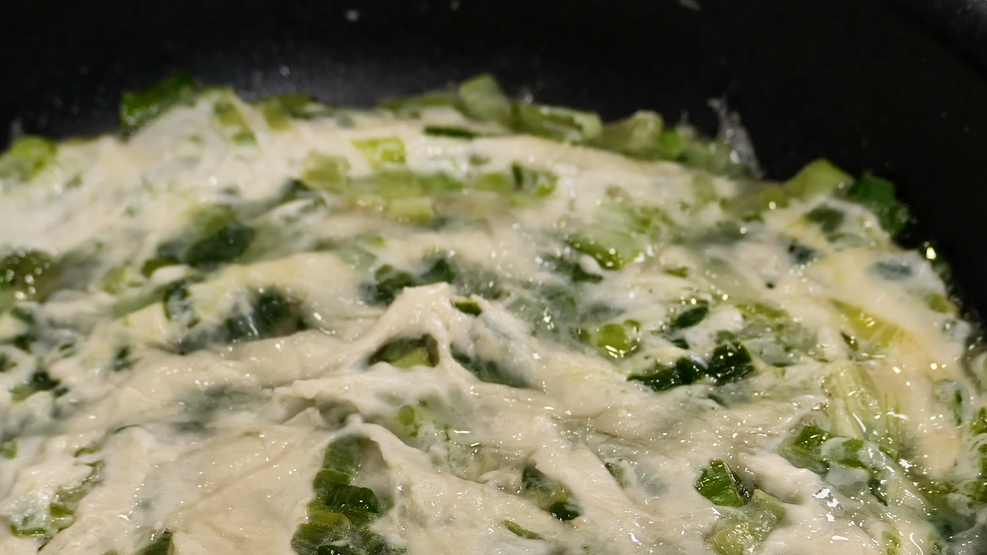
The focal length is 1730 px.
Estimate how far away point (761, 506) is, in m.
0.356
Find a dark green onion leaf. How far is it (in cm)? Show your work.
Location: (156, 100)
Endpoints: (120, 119), (192, 81)
Apparent size = √((192 - 120)² + (119 - 81)²) = 81 px
Real size ≈ 2.1 cm
Distance from the camera = focal length · real size / apparent size = 1730 · 2.1 / 81 = 44.9 cm
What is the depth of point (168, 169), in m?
0.433
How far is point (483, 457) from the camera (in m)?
0.370
